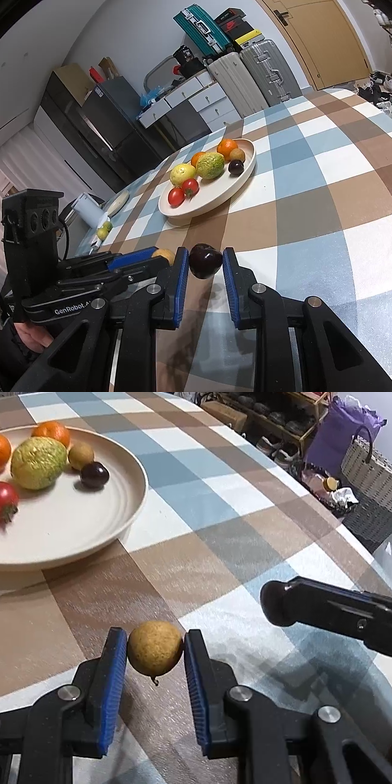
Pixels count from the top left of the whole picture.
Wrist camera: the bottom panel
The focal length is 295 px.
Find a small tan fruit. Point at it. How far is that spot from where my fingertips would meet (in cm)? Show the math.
Where the fingertips would meet: at (154, 637), depth ≈ 13.1 cm
Small tan fruit: at (154, 654), depth ≈ 11.7 cm
Forward = object depth - fingertip depth = 11.7 - 13.1 = -1.4 cm
Right of the fingertips ≈ 0.0 cm
Down from the fingertips ≈ 0.4 cm
Straight-line distance = √(forward² + right² + down²) = √((-1.4)² + 0.0² + 0.4²) = 1.5 cm
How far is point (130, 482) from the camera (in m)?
0.26
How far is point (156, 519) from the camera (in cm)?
25.4
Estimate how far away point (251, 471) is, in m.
0.36
